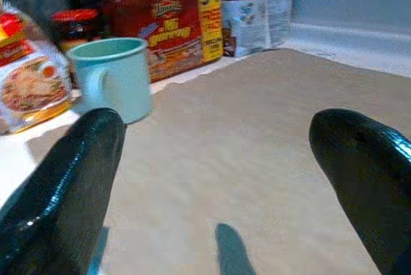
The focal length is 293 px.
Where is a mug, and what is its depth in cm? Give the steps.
Pixel: (112, 79)
Edges: (77, 84), (148, 78)
Size in the image = sqrt((148 - 77)**2 + (84 - 78)**2) = 71 px
Physical size ~ 7.5 cm
Distance = focal length * physical size / size in the image = 293 * 7.5 / 71 = 31.0 cm
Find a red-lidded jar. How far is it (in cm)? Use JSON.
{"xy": [72, 24], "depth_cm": 39.7}
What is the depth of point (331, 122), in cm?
9.0
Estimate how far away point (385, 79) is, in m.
0.384
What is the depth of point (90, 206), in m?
0.072
